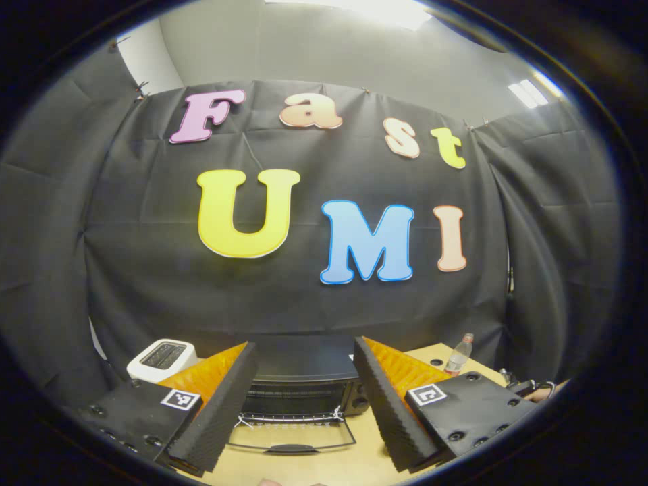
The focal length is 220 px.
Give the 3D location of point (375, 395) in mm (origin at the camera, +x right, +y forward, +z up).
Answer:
(30, 82, -87)

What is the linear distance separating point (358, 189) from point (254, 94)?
2.157 feet

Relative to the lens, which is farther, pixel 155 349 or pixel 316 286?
pixel 316 286

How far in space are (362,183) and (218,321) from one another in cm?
74.9

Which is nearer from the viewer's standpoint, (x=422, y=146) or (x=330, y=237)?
(x=330, y=237)

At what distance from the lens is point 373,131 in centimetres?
78.8

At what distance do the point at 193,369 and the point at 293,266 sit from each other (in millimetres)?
595

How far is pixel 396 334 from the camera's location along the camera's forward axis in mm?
748

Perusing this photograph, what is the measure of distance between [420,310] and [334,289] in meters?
0.391

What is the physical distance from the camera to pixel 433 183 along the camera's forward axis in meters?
0.835

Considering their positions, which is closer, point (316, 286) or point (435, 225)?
point (316, 286)

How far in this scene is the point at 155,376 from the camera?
0.268 m

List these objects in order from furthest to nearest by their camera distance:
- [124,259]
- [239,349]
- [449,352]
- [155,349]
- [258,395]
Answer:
[449,352] → [124,259] → [258,395] → [155,349] → [239,349]

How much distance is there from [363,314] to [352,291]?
11.2cm

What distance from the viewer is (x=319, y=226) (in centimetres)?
70.9

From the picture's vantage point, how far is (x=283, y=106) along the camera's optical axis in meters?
0.718

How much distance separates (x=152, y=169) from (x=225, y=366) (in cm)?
85.9

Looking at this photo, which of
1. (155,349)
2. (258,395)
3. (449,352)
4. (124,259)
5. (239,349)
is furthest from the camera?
(449,352)

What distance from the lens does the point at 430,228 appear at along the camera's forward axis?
2.649 feet

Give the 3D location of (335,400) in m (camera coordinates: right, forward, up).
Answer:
(0.050, 0.439, -0.483)

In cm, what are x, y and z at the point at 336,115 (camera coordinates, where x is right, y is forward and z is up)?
(7.0, 76.1, 60.9)

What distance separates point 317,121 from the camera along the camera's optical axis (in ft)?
2.438

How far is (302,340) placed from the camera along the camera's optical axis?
0.538 meters
